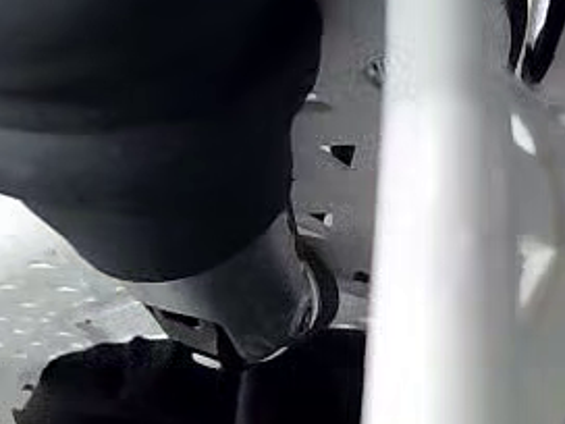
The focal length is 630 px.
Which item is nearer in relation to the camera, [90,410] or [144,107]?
[144,107]

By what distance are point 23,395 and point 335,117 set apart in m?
0.144

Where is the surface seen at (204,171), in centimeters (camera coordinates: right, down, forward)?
(-0.8, -0.4, 6.8)

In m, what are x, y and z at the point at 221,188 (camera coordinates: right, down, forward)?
(-0.007, -0.003, 0.071)

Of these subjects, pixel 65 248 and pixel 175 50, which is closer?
pixel 175 50

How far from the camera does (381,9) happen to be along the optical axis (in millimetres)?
63

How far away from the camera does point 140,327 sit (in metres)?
0.180

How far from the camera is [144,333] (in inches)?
7.11

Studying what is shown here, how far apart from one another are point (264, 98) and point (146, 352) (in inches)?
5.08

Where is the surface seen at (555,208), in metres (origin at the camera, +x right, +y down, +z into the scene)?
(0.025, 0.000, 0.055)

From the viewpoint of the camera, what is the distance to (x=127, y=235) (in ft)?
0.246

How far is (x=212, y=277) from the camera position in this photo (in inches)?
3.41

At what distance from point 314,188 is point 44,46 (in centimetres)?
6.0

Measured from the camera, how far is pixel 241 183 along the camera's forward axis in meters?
0.072

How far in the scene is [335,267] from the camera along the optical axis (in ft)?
0.413

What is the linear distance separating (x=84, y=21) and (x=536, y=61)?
85mm

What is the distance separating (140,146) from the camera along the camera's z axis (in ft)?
0.209

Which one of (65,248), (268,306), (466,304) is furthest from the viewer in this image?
(65,248)

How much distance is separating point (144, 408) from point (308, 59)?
0.129 metres

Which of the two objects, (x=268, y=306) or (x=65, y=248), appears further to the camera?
(x=65, y=248)

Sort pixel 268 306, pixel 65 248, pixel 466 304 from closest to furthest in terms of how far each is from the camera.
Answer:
pixel 466 304 < pixel 268 306 < pixel 65 248

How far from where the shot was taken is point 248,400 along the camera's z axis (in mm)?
133

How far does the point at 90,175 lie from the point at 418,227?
36mm
